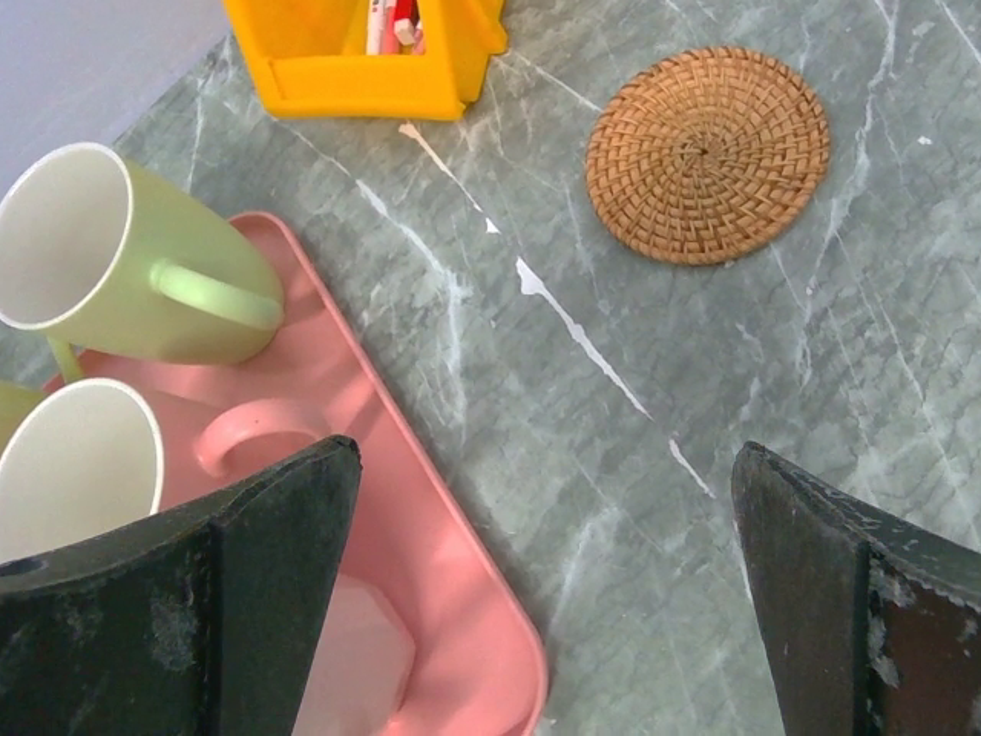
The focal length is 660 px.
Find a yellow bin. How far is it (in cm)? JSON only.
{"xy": [301, 37], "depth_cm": 35.3}
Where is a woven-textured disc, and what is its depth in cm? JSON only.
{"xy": [707, 144], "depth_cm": 29.5}
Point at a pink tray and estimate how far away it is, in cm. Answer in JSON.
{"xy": [477, 683], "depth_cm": 27.1}
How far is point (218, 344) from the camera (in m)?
0.311
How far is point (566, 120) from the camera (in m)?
0.327
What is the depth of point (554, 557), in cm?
27.7
